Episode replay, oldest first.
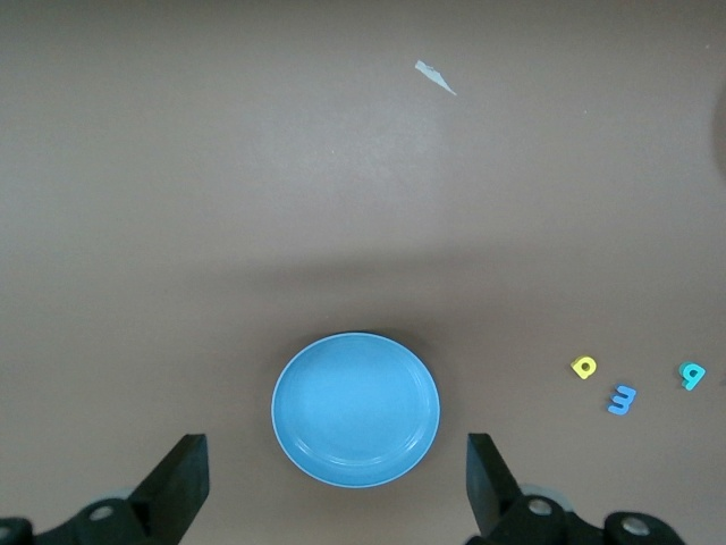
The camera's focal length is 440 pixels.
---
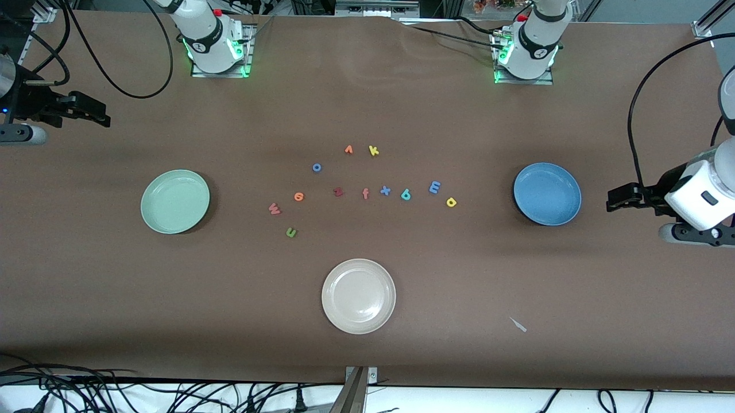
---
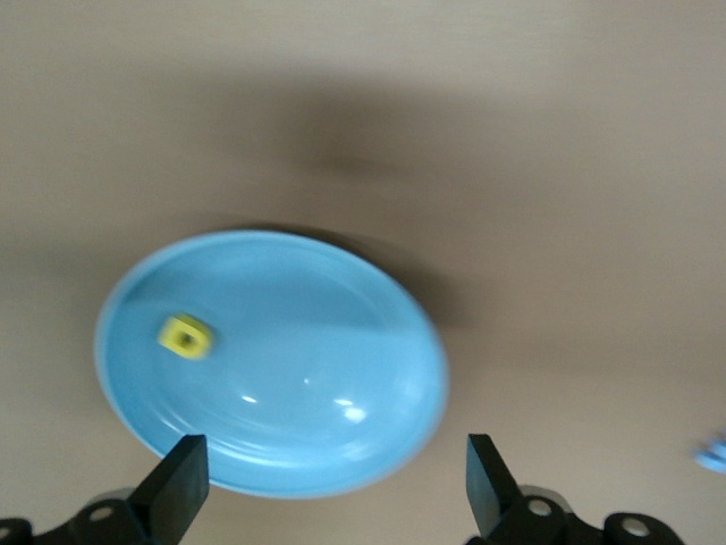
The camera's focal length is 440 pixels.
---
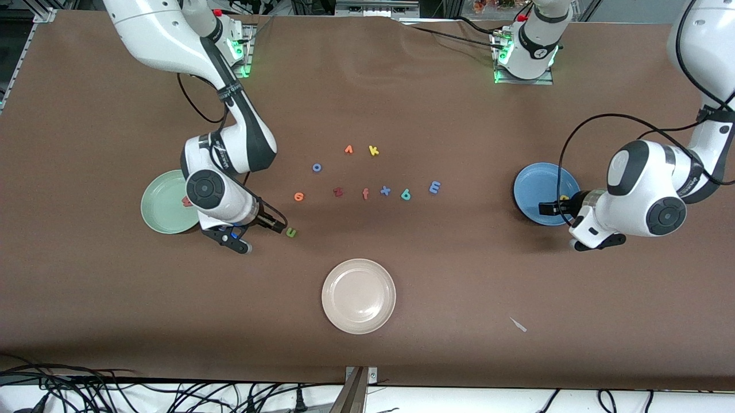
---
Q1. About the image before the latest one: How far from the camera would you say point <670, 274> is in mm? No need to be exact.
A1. The distance from the camera to point <670, 274> is 251 millimeters.

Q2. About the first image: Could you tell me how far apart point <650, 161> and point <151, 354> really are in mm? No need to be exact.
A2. Point <650, 161> and point <151, 354> are 624 millimeters apart.

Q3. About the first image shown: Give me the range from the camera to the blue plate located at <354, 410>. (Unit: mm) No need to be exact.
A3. The camera is separated from the blue plate located at <354, 410> by 536 millimeters.

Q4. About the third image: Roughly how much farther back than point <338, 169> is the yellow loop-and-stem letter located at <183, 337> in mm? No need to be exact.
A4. With point <338, 169> set to zero depth, the yellow loop-and-stem letter located at <183, 337> sits at 38 millimeters.

